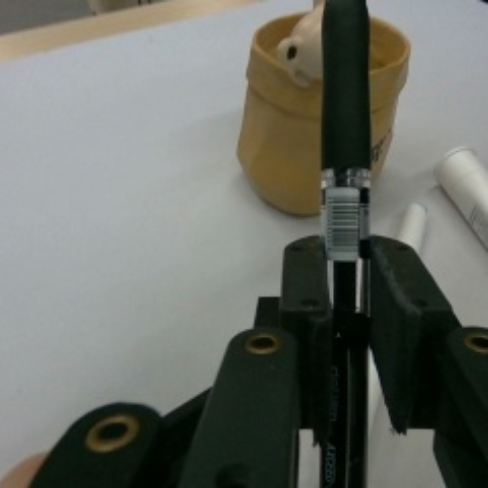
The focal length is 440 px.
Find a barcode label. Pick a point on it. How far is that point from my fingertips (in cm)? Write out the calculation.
Where the fingertips would meet: at (348, 269), depth: about 11.2 cm
Barcode label: at (342, 214), depth: about 8.8 cm
Ahead = object depth - fingertip depth = 8.8 - 11.2 = -2.4 cm
Right of the fingertips: about -0.4 cm
Down from the fingertips: about -1.2 cm
Distance = sqrt(ahead^2 + right^2 + down^2) = sqrt((-2.4)^2 + (-0.4)^2 + (-1.2)^2) = 2.7 cm
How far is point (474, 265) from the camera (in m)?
0.222
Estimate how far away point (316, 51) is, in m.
0.160
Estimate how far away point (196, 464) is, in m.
0.046
